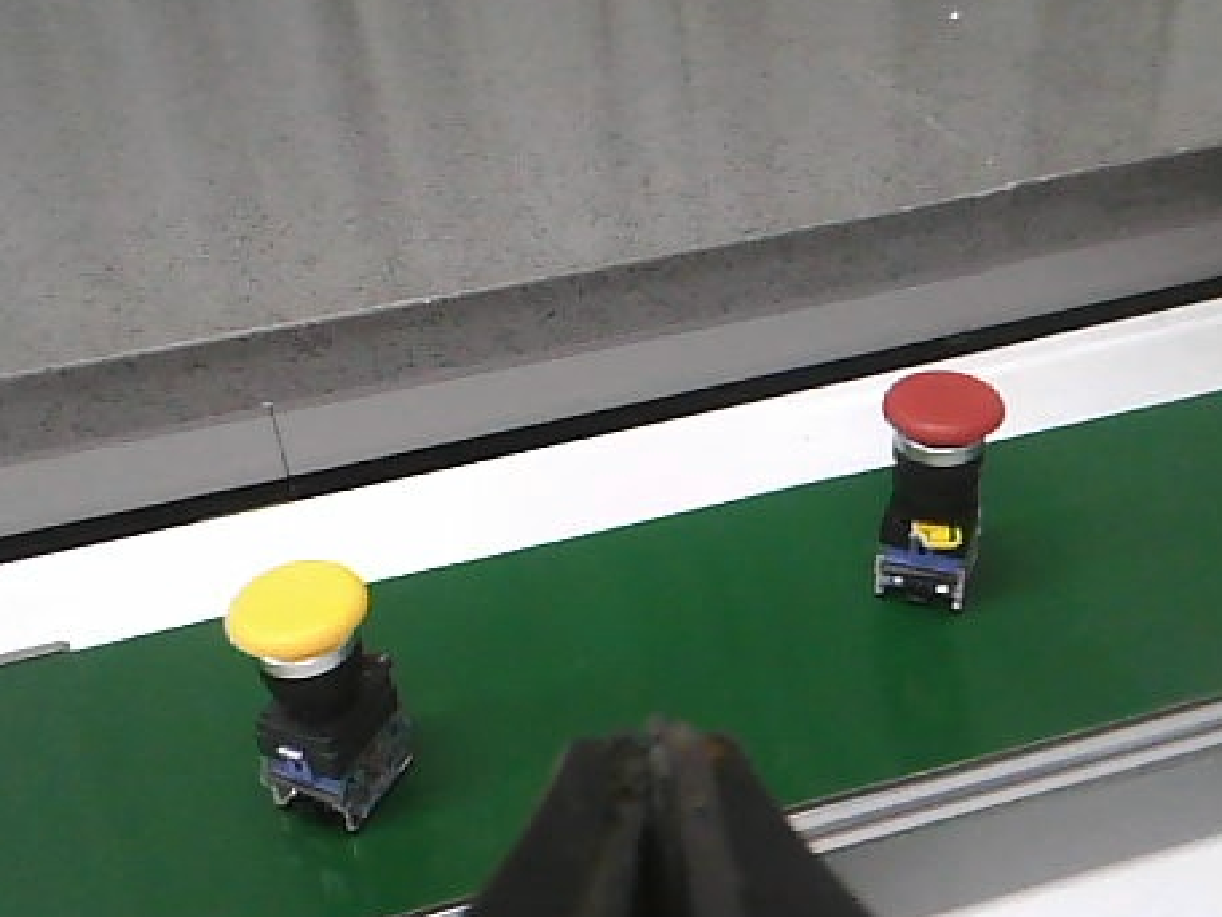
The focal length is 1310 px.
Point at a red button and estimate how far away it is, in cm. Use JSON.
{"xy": [944, 408], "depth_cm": 41.3}
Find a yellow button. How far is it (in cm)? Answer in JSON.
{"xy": [301, 609], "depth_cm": 35.8}
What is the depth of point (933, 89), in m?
0.767
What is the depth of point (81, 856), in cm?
39.0
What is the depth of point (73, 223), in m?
0.685
